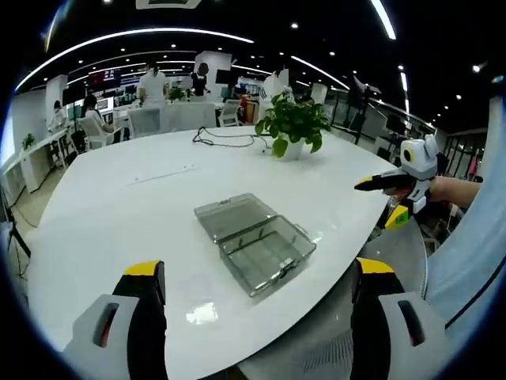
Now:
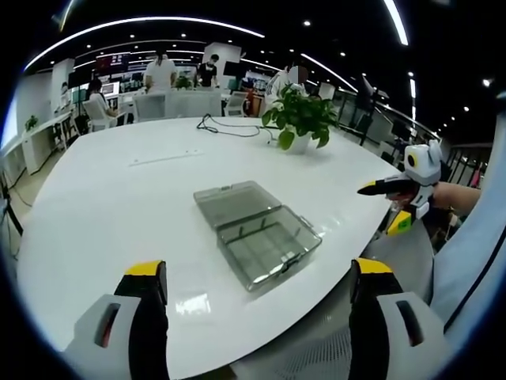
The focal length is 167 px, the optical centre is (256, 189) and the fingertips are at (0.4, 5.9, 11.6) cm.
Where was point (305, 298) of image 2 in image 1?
[304, 301]
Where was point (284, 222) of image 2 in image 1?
[280, 231]
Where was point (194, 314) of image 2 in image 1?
[201, 321]
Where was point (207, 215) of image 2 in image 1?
[208, 229]
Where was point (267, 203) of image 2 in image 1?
[264, 213]
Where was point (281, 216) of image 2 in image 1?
[277, 225]
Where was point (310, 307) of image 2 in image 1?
[308, 308]
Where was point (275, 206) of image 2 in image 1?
[271, 216]
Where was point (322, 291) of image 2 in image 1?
[319, 293]
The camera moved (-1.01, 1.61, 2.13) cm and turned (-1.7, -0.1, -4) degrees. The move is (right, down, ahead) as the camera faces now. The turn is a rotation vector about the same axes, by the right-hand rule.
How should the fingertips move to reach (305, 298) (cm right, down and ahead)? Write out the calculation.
Match in image 1: (304, 301)
Lens distortion: too large to triangulate
Depth by eye ≈ 22.5 cm
Right of the camera ≈ 8.1 cm
Down from the camera ≈ 18.2 cm
Offset = (right, down, depth) − fingertips = (8.1, 18.2, 22.5) − (0.4, 5.9, 11.6) = (7.7, 12.3, 10.9) cm
Would the fingertips close on that exact spot? no
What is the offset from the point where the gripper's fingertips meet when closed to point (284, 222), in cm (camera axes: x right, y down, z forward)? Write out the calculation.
Match in image 1: (280, 231)
Lens distortion: small
Without the rotation = (280, 231) rotated by (1.7, 0.1, 4) degrees = (277, 227)
Parallax in x = 277 − 284 = -7 px, too small to triangulate
Depth by eye ≈ 35.4 cm
Right of the camera ≈ 5.9 cm
Down from the camera ≈ 7.3 cm
Offset = (right, down, depth) − fingertips = (5.9, 7.3, 35.4) − (0.4, 5.9, 11.6) = (5.5, 1.4, 23.8) cm
Would the fingertips close on that exact spot? no
